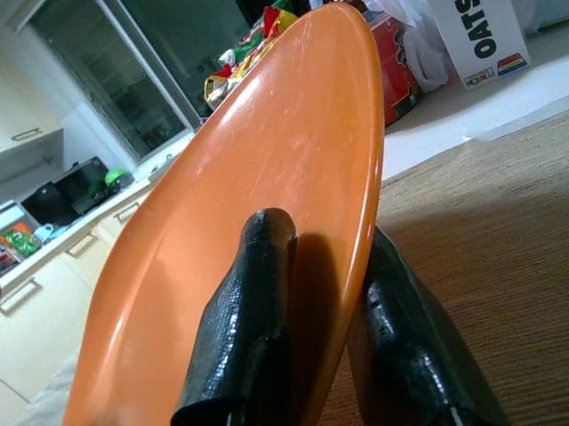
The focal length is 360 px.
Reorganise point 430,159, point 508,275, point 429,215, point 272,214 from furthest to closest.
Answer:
1. point 430,159
2. point 429,215
3. point 508,275
4. point 272,214

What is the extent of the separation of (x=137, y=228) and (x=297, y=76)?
0.179 m

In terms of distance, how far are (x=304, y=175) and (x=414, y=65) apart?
24.2 centimetres

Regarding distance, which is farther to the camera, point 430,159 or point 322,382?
point 430,159

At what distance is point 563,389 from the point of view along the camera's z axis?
0.278 feet

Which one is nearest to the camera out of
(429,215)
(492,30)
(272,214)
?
(272,214)

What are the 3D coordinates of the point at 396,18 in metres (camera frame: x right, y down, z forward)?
(0.093, -0.158, 0.292)

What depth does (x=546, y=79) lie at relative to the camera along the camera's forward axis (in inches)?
9.09

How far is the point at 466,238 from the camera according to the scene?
0.472 feet

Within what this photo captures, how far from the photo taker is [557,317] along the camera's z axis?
0.098m

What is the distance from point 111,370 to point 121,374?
0.017 meters

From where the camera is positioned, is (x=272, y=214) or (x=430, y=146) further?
(x=430, y=146)

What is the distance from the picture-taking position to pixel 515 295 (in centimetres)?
11.1

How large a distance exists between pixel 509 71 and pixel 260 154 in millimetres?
221

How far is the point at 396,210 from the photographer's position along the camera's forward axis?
0.619ft

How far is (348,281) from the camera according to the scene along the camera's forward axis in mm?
67

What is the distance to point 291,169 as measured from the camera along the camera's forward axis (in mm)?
140

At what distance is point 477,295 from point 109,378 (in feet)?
0.678

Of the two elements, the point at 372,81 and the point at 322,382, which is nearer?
the point at 322,382

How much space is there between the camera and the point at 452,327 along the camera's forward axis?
0.203 ft

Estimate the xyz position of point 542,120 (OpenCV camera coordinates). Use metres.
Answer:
(0.138, -0.047, 0.188)

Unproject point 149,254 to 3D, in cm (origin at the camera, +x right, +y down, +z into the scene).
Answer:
(-9.7, 3.3, 26.1)

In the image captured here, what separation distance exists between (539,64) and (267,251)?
288 mm
